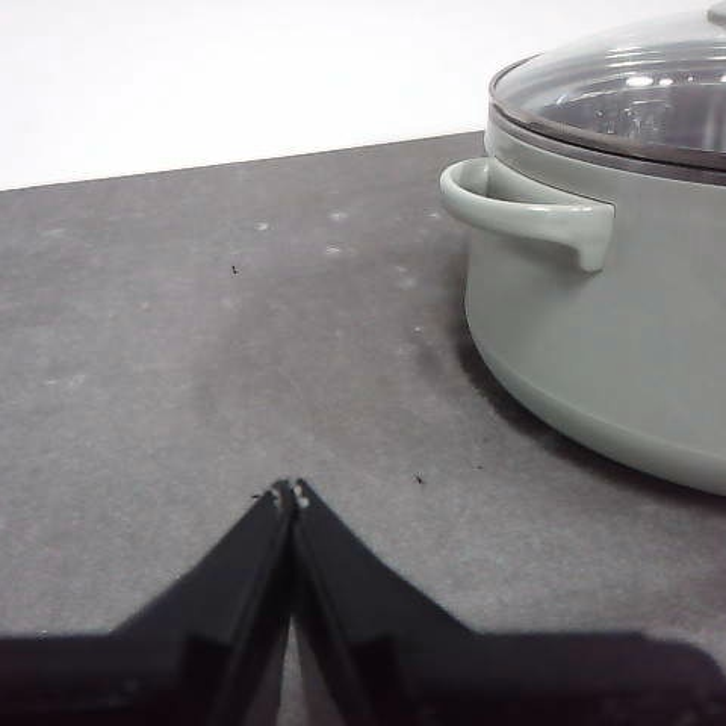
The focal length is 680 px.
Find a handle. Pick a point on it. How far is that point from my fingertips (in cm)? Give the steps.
Where the fingertips would meet: at (289, 502), depth ~ 13.3 cm
Handle: at (578, 223), depth ~ 23.9 cm
Forward = object depth - fingertip depth = 23.9 - 13.3 = 10.6 cm
Right of the fingertips ~ 10.0 cm
Down from the fingertips ~ -7.6 cm
Distance = sqrt(forward**2 + right**2 + down**2) = sqrt(10.6**2 + 10.0**2 + (-7.6)**2) = 16.4 cm
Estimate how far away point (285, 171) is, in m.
0.72
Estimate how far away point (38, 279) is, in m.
0.54
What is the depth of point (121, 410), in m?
0.38
